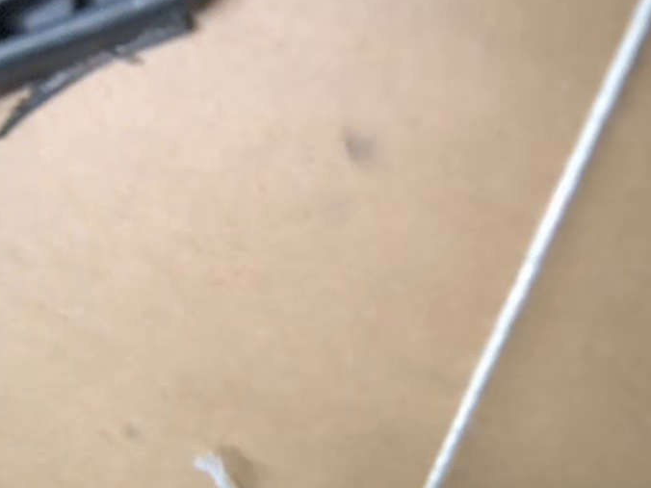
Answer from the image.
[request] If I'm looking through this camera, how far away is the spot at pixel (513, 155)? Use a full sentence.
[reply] Relative to the camera, the spot at pixel (513, 155) sits at a depth of 6.3cm.
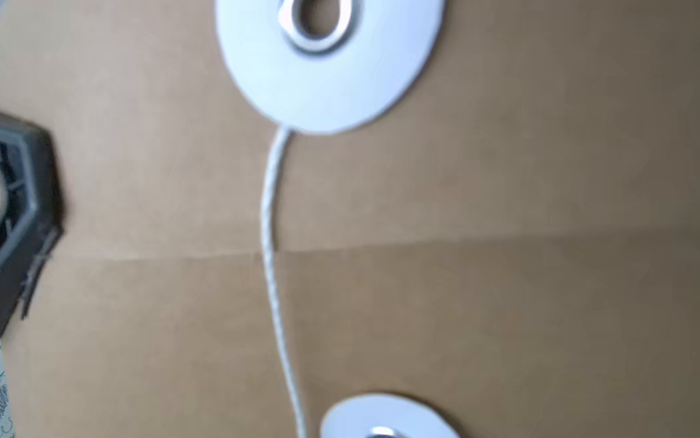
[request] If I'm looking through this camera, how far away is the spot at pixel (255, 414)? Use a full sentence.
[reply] Relative to the camera, the spot at pixel (255, 414) sits at a depth of 7.4cm.
